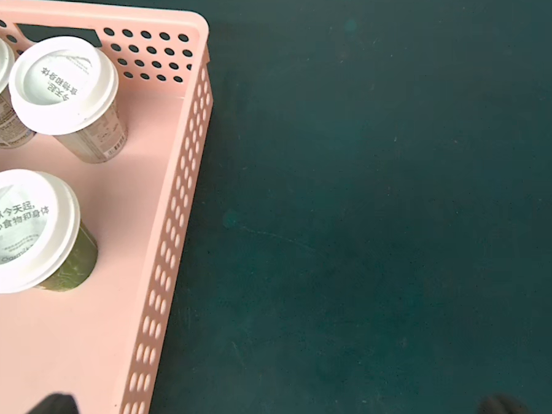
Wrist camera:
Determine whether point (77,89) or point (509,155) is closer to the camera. Point (77,89).
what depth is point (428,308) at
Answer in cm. 30.8 centimetres.
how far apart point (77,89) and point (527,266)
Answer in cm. 35.7 centimetres.
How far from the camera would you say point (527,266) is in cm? 32.1 centimetres.
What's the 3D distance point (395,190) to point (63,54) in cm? 27.6 centimetres.
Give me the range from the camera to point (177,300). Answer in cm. 30.9 centimetres.
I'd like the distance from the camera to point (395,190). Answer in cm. 34.3 centimetres.
